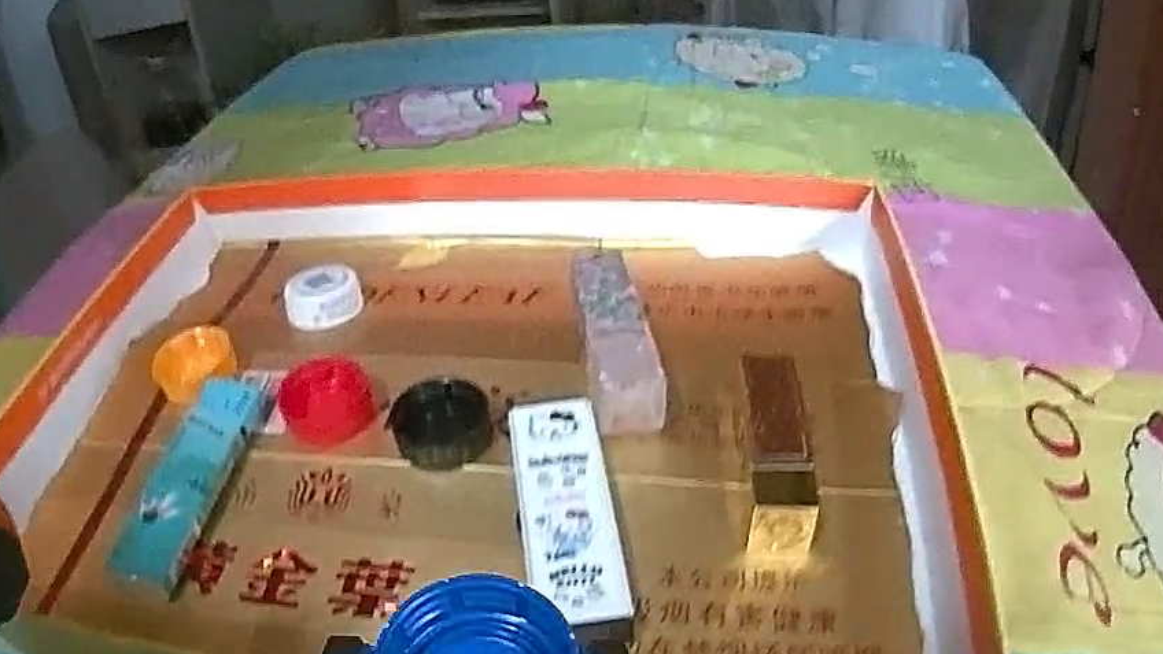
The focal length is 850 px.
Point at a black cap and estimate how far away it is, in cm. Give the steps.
Location: (438, 422)
Opposite edges: (390, 434), (491, 415)
Apparent size = √((491 - 390)² + (434 - 415)²) = 103 px
Real size ≈ 3.1 cm
Depth = focal length × real size / apparent size = 850 × 3.1 / 103 = 25.6 cm
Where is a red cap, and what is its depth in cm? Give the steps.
Location: (327, 396)
Opposite edges: (281, 421), (372, 382)
Apparent size = √((372 - 281)² + (421 - 382)²) = 99 px
Real size ≈ 3.2 cm
Depth = focal length × real size / apparent size = 850 × 3.2 / 99 = 27.5 cm
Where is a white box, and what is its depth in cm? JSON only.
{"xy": [568, 512], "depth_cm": 22.2}
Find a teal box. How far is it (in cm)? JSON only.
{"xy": [189, 486], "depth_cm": 24.9}
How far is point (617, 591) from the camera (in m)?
0.203
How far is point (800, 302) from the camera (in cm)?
29.4
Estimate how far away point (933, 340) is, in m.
0.226
